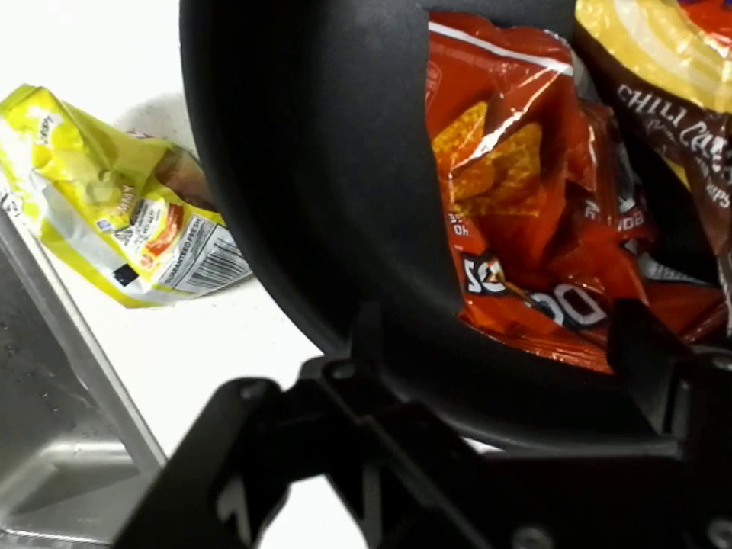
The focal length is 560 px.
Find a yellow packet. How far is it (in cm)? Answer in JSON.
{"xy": [107, 207], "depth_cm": 26.0}
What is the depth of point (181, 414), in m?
0.412
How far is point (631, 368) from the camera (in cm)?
15.0
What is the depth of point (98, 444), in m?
0.704
